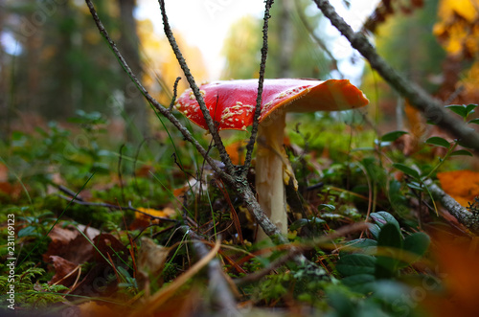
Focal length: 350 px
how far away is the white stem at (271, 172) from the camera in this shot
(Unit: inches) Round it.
about 11 inches

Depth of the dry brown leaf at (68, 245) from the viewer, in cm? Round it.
about 29 centimetres

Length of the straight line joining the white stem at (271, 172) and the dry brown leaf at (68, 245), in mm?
about 177 millimetres

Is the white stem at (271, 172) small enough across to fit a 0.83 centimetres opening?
nope

